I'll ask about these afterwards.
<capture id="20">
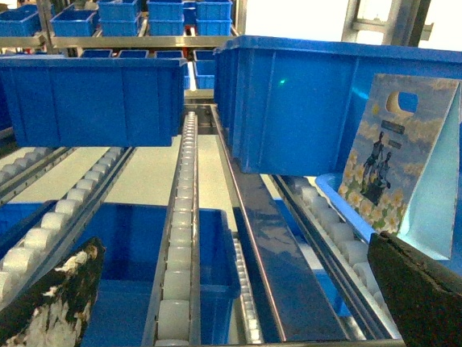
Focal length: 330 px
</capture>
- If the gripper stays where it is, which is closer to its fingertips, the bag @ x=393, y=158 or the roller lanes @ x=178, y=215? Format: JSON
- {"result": "bag"}
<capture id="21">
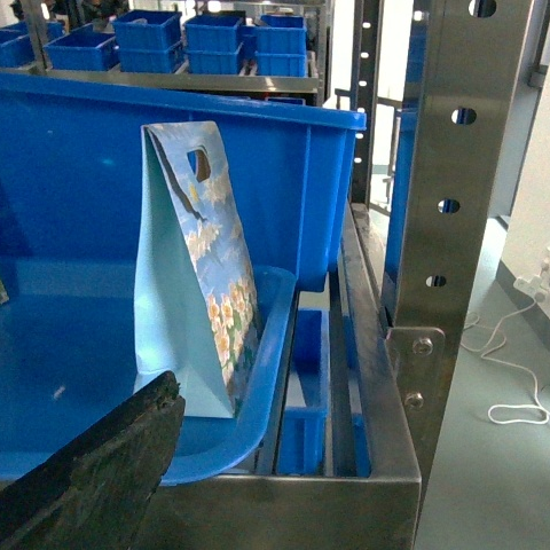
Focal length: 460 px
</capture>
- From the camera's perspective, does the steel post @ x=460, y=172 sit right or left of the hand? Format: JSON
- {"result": "right"}
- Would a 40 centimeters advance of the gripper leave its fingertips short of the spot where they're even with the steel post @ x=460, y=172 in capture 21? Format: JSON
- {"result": false}
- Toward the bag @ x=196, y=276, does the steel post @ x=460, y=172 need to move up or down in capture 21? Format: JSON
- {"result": "down"}
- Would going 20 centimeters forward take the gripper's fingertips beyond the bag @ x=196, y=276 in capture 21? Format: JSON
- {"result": true}
